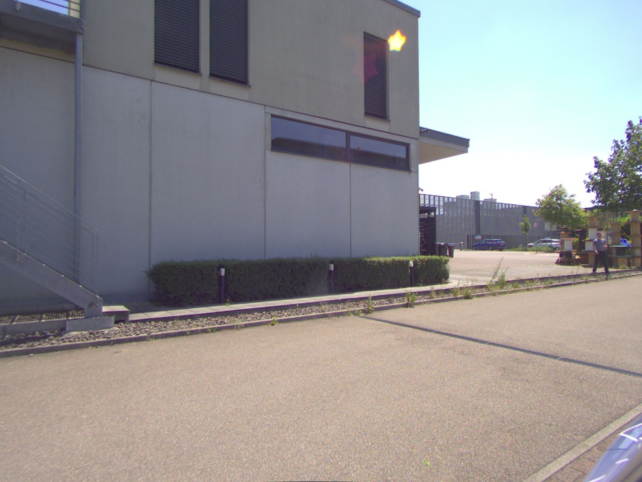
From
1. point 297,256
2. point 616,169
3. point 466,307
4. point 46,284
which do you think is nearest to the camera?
point 46,284

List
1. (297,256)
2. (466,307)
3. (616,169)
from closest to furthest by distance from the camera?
(466,307) < (297,256) < (616,169)

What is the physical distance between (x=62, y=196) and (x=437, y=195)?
217 feet

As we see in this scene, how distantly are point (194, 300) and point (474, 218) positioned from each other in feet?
239

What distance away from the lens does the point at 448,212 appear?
70021mm

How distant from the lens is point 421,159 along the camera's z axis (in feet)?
56.2

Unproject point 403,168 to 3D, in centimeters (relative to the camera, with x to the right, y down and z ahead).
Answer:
(275, -235, 1334)

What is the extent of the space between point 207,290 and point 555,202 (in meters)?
42.2

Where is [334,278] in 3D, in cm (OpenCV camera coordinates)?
(36, 95, 1040)

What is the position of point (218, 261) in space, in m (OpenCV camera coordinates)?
(-2.28, 0.44, 8.81)

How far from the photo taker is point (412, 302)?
31.3 ft

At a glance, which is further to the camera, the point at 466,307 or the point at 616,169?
the point at 616,169

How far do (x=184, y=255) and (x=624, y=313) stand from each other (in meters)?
9.32

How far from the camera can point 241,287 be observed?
8.77 metres

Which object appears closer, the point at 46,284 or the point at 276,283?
the point at 46,284

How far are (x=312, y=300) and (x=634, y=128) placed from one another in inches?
1389

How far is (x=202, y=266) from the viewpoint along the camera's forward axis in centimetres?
827

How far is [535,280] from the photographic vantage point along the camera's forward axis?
13611 millimetres

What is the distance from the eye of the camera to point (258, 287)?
900 centimetres

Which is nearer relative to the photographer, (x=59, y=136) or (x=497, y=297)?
(x=59, y=136)

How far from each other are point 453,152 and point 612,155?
2338 cm

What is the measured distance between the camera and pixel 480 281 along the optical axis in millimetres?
12515

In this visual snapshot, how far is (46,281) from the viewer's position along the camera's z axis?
19.3 feet
